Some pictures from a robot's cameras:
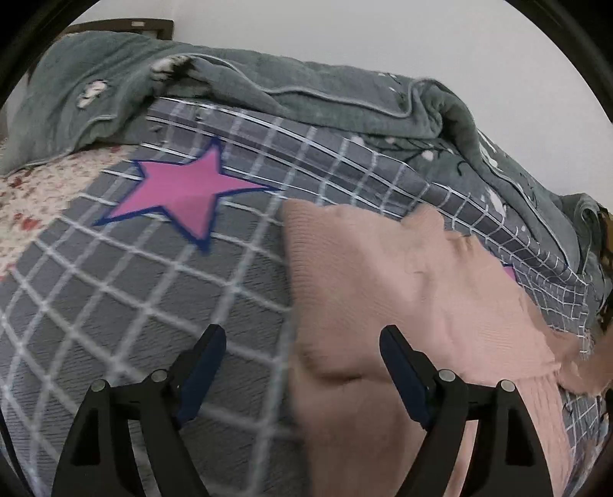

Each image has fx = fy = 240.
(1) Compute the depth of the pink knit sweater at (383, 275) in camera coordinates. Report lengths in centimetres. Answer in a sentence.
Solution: The pink knit sweater at (383, 275) has a depth from the camera of 16.4 cm.
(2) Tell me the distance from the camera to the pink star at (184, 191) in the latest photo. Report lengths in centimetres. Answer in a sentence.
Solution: The pink star at (184, 191) in the latest photo has a depth from the camera of 19.6 cm.
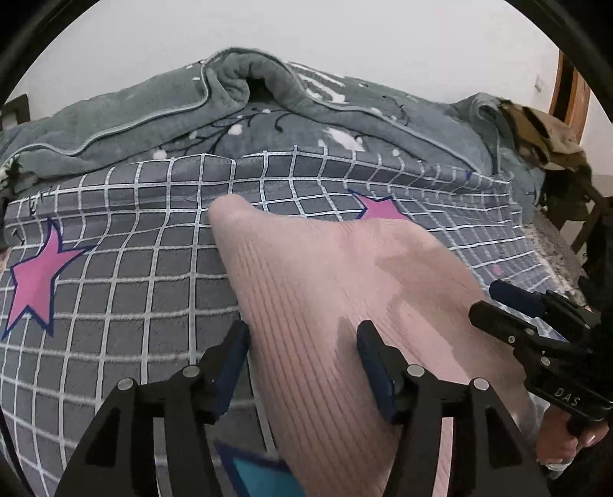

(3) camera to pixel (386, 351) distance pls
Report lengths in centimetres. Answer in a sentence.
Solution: From the look of it, pixel (386, 351) is 9.0 cm from the camera.
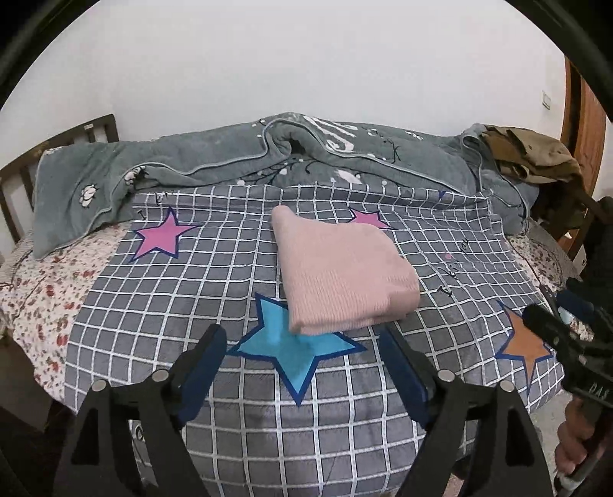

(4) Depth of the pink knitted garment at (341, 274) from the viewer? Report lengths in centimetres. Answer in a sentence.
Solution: The z-distance from the camera to the pink knitted garment at (341, 274) is 30.8 cm.
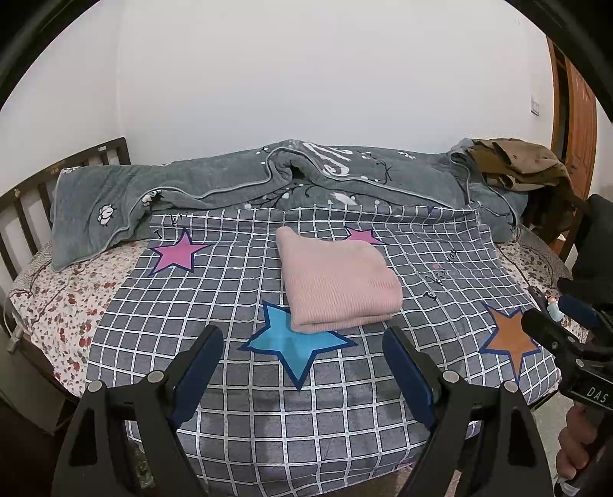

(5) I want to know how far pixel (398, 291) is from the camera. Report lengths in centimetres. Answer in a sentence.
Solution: The z-distance from the camera to pixel (398, 291) is 35.6 cm.
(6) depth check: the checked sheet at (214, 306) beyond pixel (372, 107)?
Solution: no
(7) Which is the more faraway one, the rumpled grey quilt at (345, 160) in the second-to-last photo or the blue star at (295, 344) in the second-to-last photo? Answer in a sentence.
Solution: Of the rumpled grey quilt at (345, 160) in the second-to-last photo and the blue star at (295, 344) in the second-to-last photo, the one farther from the camera is the rumpled grey quilt.
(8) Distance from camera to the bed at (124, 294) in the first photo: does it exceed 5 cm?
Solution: yes
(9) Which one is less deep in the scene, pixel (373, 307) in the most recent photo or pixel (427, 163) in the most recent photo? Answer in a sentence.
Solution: Between pixel (373, 307) in the most recent photo and pixel (427, 163) in the most recent photo, the one that comes first in depth is pixel (373, 307) in the most recent photo.
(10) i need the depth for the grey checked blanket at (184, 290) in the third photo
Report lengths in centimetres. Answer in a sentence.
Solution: The grey checked blanket at (184, 290) in the third photo sits 34.4 cm from the camera.
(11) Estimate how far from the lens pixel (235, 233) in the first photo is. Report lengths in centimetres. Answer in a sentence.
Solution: In camera coordinates, pixel (235, 233) in the first photo has a depth of 17.8 cm.
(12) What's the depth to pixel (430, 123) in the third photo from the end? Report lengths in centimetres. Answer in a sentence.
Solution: From where the picture was taken, pixel (430, 123) in the third photo from the end is about 37.6 cm away.
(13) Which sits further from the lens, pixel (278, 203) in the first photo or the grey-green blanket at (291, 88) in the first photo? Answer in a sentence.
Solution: Depth comparison of the grey-green blanket at (291, 88) in the first photo and pixel (278, 203) in the first photo: the farther is the grey-green blanket at (291, 88) in the first photo.
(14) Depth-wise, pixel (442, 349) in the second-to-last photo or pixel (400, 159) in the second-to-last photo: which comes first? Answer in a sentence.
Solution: Of pixel (442, 349) in the second-to-last photo and pixel (400, 159) in the second-to-last photo, the camera is closer to pixel (442, 349) in the second-to-last photo.
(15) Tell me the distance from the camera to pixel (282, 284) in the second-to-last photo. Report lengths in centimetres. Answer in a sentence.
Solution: Looking through the camera, pixel (282, 284) in the second-to-last photo is about 37.5 cm away.
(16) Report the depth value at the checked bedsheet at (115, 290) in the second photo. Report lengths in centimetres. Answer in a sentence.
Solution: The checked bedsheet at (115, 290) in the second photo lies at roughly 16.6 cm from the camera.
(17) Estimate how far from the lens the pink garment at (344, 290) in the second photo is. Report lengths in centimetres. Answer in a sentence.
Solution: The picture puts the pink garment at (344, 290) in the second photo at a depth of 15.1 cm.
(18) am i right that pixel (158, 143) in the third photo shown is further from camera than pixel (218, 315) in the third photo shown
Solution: yes
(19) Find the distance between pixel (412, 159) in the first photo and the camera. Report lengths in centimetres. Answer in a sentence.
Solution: Pixel (412, 159) in the first photo is at a depth of 28.7 cm.
